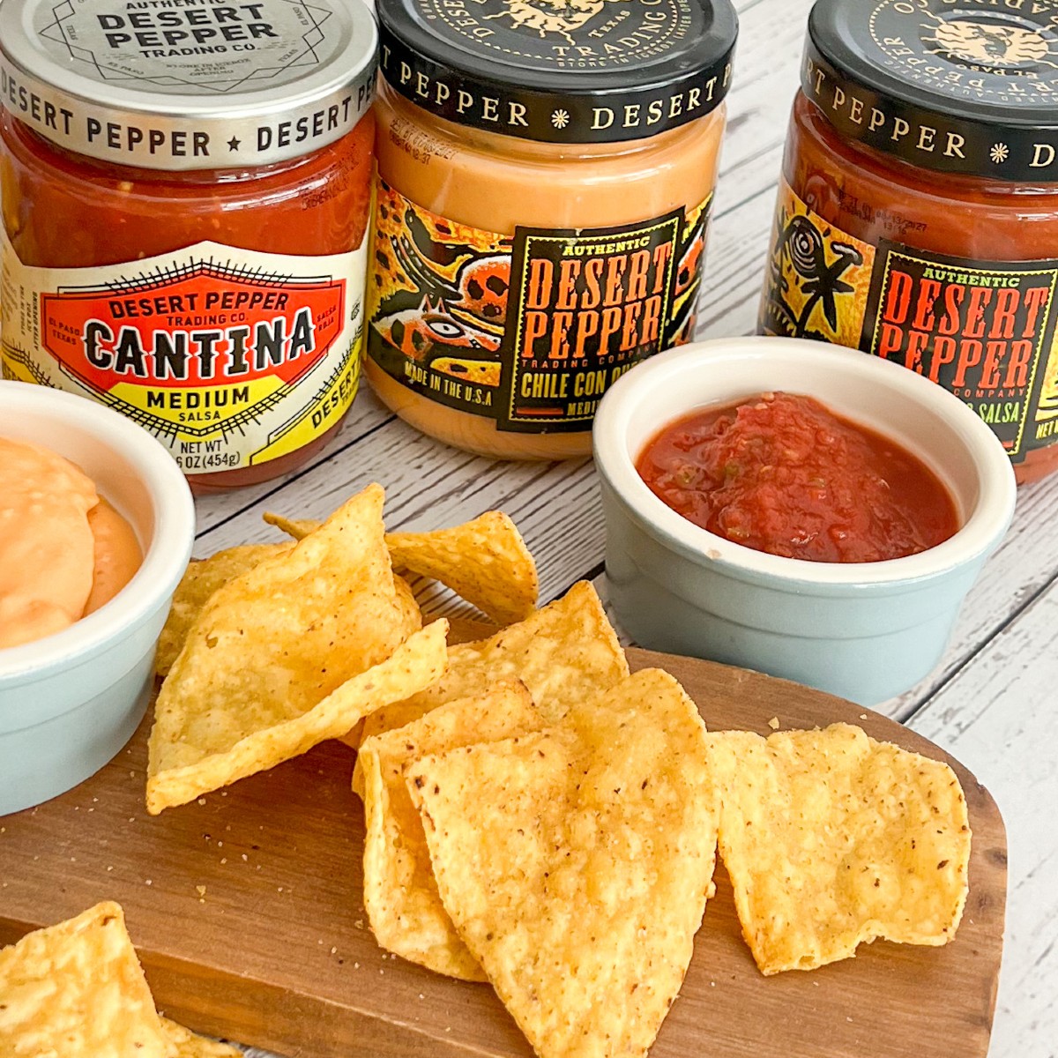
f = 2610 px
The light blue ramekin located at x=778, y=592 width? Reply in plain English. A gripper closing on the light blue ramekin located at x=778, y=592 needs an opening of about 8.8 centimetres.
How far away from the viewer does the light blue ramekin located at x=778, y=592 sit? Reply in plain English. The estimated depth of the light blue ramekin located at x=778, y=592 from the camera is 56.5 centimetres.
